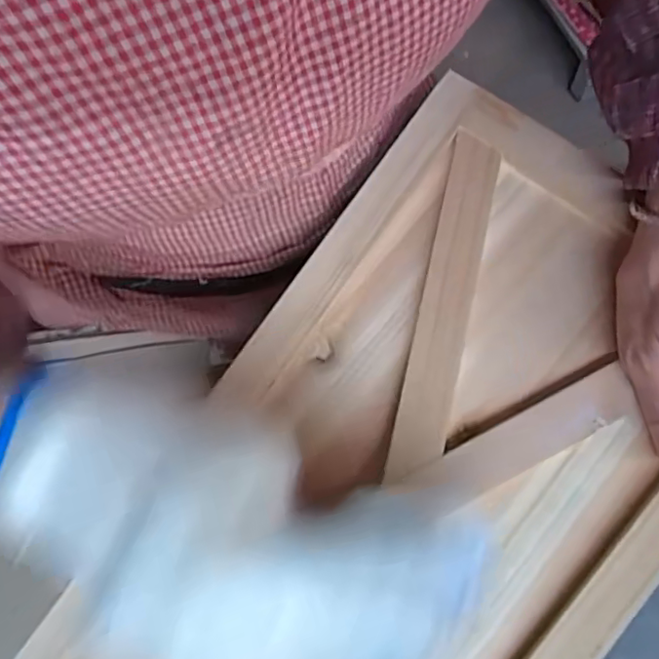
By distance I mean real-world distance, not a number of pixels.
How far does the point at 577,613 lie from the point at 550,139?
9.25 inches

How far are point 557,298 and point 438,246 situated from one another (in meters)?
0.067

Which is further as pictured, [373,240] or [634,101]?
[373,240]

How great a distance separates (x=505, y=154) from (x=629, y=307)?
0.108 m

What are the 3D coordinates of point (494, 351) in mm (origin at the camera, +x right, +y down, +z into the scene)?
(85, 11, 275)

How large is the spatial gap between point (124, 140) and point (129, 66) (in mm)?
24

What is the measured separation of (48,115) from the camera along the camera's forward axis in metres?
0.168

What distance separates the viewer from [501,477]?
0.830 ft

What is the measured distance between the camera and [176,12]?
163 mm

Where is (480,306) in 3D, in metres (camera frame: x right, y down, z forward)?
(0.078, -0.011, 0.280)

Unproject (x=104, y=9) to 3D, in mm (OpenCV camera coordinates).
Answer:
(-56, -81, 157)

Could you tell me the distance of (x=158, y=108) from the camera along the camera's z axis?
0.589 ft

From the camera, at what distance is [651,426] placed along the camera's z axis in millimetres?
246

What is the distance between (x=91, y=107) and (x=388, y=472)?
0.187m

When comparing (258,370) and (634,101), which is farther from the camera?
(258,370)

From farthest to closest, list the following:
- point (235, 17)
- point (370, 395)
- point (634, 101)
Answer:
point (370, 395), point (634, 101), point (235, 17)

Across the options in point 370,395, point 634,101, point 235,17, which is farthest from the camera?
point 370,395

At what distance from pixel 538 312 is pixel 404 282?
0.231ft

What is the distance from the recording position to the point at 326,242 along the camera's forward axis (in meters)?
0.302

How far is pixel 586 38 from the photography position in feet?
4.252

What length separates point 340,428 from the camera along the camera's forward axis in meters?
0.280

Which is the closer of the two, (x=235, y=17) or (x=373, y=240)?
(x=235, y=17)

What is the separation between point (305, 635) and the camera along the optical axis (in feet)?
0.830
